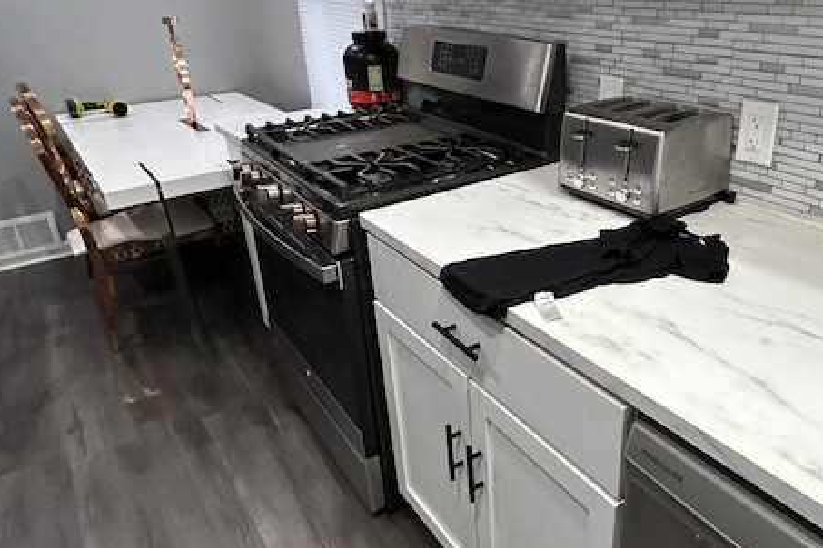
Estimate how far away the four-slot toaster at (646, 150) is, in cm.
128.5
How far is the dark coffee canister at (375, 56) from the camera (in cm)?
226.0
